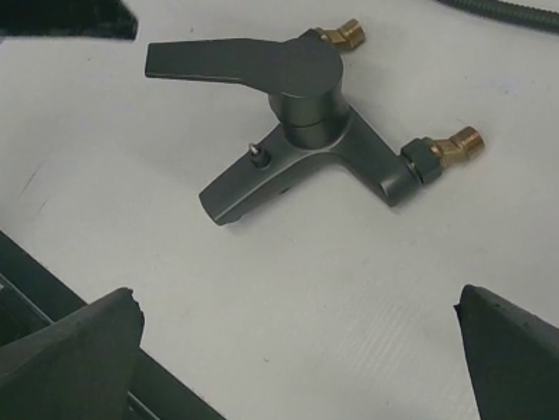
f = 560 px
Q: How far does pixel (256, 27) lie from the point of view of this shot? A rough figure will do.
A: 0.52 m
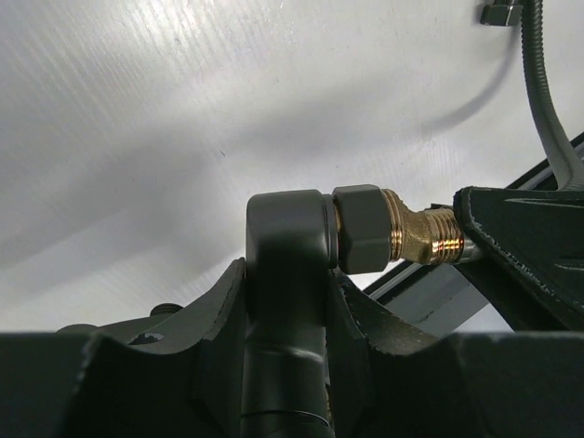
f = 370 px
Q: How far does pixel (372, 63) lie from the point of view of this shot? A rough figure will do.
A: 0.24 m
